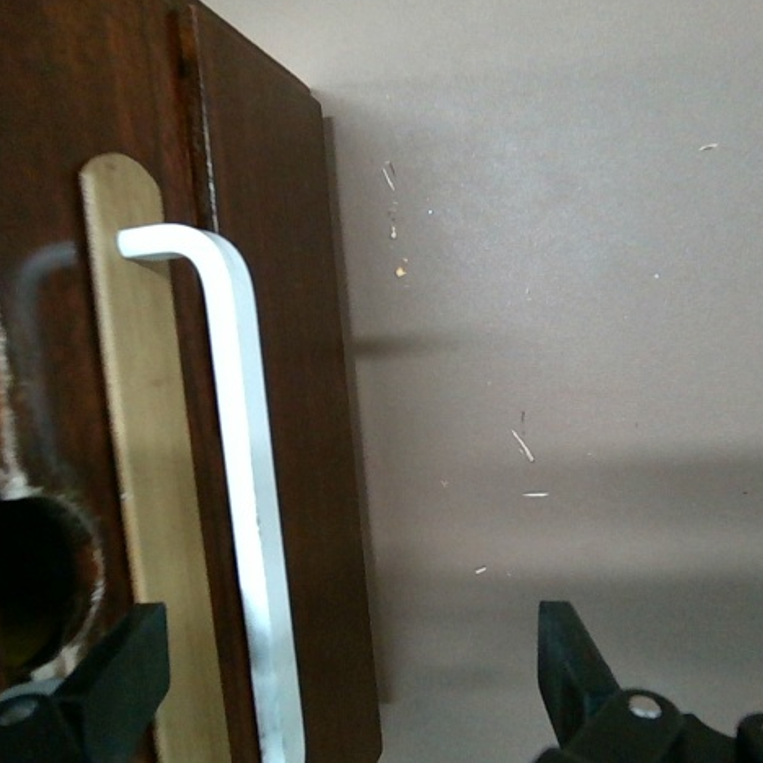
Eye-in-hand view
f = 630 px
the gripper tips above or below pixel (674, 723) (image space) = above
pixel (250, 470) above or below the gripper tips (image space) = above
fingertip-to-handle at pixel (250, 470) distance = 1.8 inches
